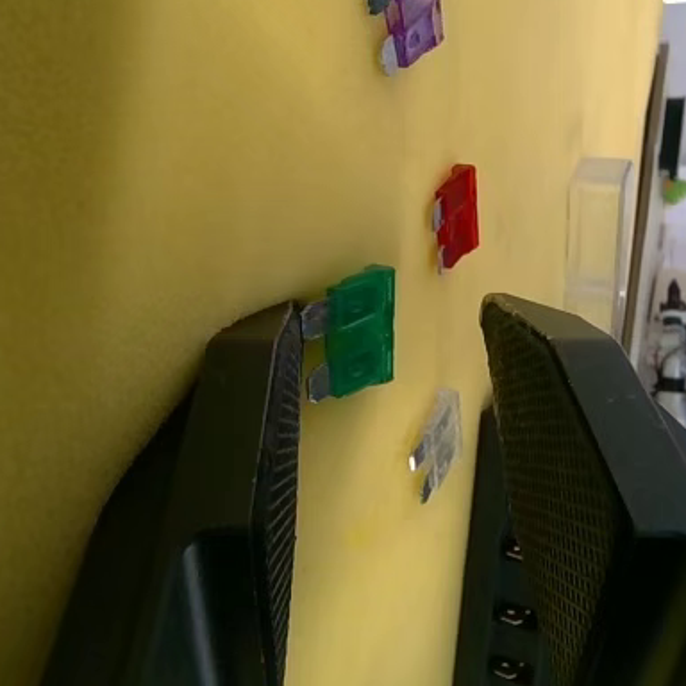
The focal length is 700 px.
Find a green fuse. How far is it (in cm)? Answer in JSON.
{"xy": [359, 331], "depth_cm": 10.3}
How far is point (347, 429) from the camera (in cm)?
11.6
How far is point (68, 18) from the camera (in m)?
0.064
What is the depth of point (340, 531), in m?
0.117
